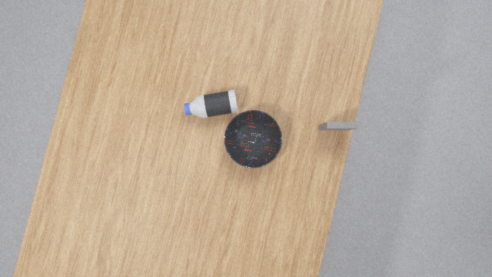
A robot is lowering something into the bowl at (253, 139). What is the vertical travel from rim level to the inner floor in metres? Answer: 0.047
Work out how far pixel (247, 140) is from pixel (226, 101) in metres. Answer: 0.116
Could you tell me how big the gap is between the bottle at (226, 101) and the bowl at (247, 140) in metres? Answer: 0.009
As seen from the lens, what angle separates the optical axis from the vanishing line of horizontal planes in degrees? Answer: 88
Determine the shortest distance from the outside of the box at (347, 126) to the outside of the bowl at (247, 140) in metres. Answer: 0.098
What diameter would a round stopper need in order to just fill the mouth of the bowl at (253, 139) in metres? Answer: 0.134
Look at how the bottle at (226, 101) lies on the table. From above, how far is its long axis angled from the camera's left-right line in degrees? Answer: 10
